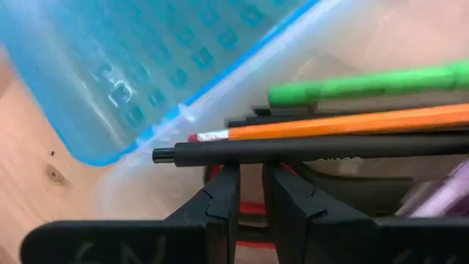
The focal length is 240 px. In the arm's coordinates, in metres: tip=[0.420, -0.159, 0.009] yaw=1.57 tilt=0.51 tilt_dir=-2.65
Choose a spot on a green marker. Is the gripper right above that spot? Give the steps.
Green marker: at (447, 78)
Where the gripper would land: (259, 171)
Gap right in the image ≈ 0.077 m
Gap up in the image ≈ 0.039 m
Image right, in the arm's axes = (cos(yaw), sin(yaw)) = (cos(1.57), sin(1.57)) = (0.001, 1.000)
Image up, in the arm's axes = (-sin(yaw), cos(yaw)) = (-1.000, 0.001)
Move = gap right * image right + gap up * image up = 0.077 * (0.001, 1.000) + 0.039 * (-1.000, 0.001) = (-0.039, 0.077) m
New position = tip + move = (0.420, -0.159) + (-0.039, 0.077) = (0.381, -0.082) m
Distance to move = sqrt((-0.039)^2 + 0.077^2) = 0.086 m
Lined up (within 0.02 m)? 0.086 >= 0.02, so no
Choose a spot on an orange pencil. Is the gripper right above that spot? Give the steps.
Orange pencil: at (448, 116)
Where the gripper would land: (259, 171)
Gap right in the image ≈ 0.072 m
Gap up in the image ≈ 0.022 m
Image right, in the arm's axes = (cos(yaw), sin(yaw)) = (cos(1.57), sin(1.57)) = (0.001, 1.000)
Image up, in the arm's axes = (-sin(yaw), cos(yaw)) = (-1.000, 0.001)
Move = gap right * image right + gap up * image up = 0.072 * (0.001, 1.000) + 0.022 * (-1.000, 0.001) = (-0.022, 0.072) m
New position = tip + move = (0.420, -0.159) + (-0.022, 0.072) = (0.398, -0.087) m
Distance to move = sqrt((-0.022)^2 + 0.072^2) = 0.075 m
Lined up (within 0.02 m)? 0.075 >= 0.02, so no
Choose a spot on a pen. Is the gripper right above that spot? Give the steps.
Pen: at (438, 143)
Where the gripper would land: (259, 171)
Gap right in the image ≈ 0.069 m
Gap up in the image ≈ 0.012 m
Image right, in the arm's axes = (cos(yaw), sin(yaw)) = (cos(1.57), sin(1.57)) = (0.001, 1.000)
Image up, in the arm's axes = (-sin(yaw), cos(yaw)) = (-1.000, 0.001)
Move = gap right * image right + gap up * image up = 0.069 * (0.001, 1.000) + 0.012 * (-1.000, 0.001) = (-0.012, 0.069) m
New position = tip + move = (0.420, -0.159) + (-0.012, 0.069) = (0.408, -0.090) m
Distance to move = sqrt((-0.012)^2 + 0.069^2) = 0.070 m
Lined up (within 0.02 m)? 0.070 >= 0.02, so no
